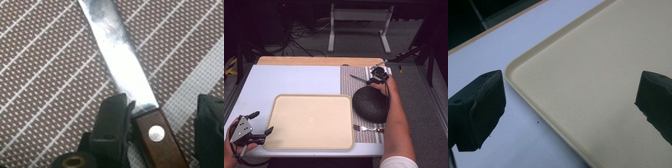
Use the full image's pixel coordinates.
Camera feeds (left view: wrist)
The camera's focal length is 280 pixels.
Question: Depth comparison between point (157,115) and the knife at (104,20): which is farther?
Answer: knife at (104,20)

Question: From the camera's point of view, is point (97,144) or point (187,66) farther away?
Answer: point (187,66)

Question: Point (221,14) — depth? Use cm. Digits only.
Answer: 12.7

